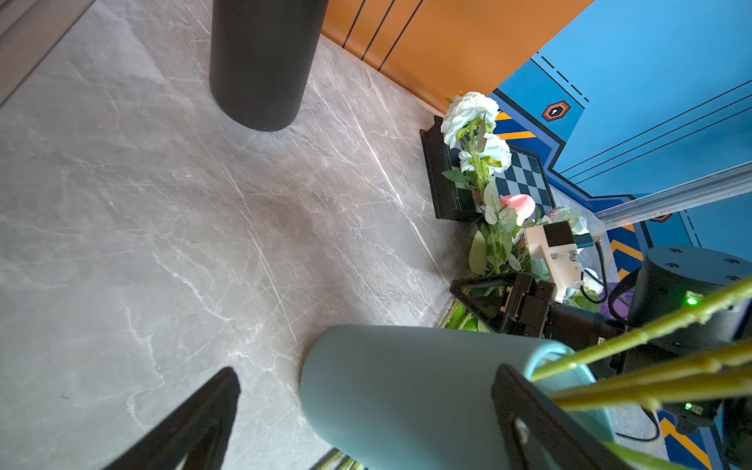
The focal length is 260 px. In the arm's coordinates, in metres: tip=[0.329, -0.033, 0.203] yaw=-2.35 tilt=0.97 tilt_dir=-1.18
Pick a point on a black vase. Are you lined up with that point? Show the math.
Black vase: at (264, 33)
Spot straight below the gripper: (268, 360)
Offset right in the picture ≈ -0.057 m
Offset up in the picture ≈ 0.236 m
Picture right, in the arm's axes = (cos(yaw), sin(yaw)) = (cos(-2.35), sin(-2.35)) = (-0.703, -0.711)
Picture up, in the arm's axes = (-sin(yaw), cos(yaw)) = (0.711, -0.703)
Move = offset right × picture right + offset up × picture up = -0.057 × (-0.703, -0.711) + 0.236 × (0.711, -0.703) = (0.208, -0.125) m
New position = tip + move = (0.329, -0.033) + (0.208, -0.125) = (0.537, -0.158) m
Distance to move = √(0.208² + (-0.125)²) = 0.243 m
Lined up (within 0.02 m)? 0.243 ≥ 0.02, so no
